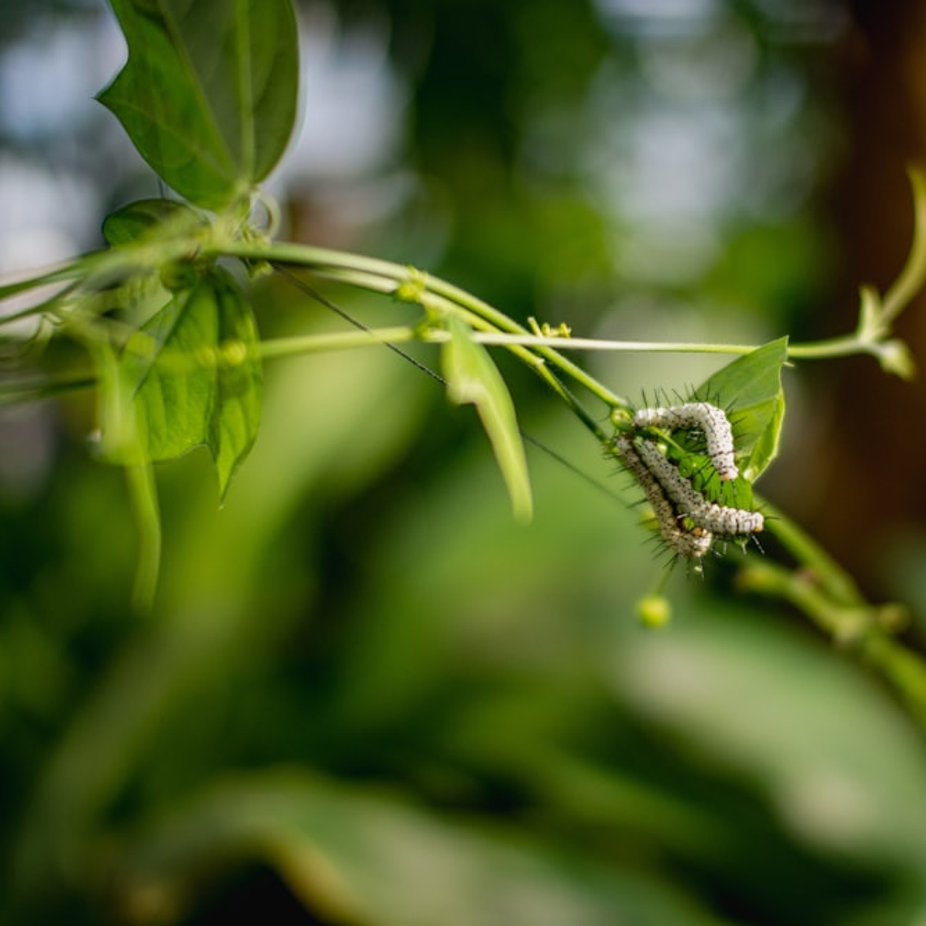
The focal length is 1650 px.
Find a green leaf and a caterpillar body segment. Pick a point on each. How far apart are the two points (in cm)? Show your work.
Green leaf: pixel (192, 379), depth ≈ 25.9 cm
Caterpillar body segment: pixel (694, 497), depth ≈ 25.9 cm
Gap across the image ≈ 8.1 cm
Depth gap = 25.9 − 25.9 = 0.0 cm
Distance = √(gap across the image² + depth gap²) = √(8.1² + 0.0²) = 8.1 cm
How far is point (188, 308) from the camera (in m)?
0.248
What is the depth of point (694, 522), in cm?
26.1
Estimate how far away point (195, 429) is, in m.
0.264
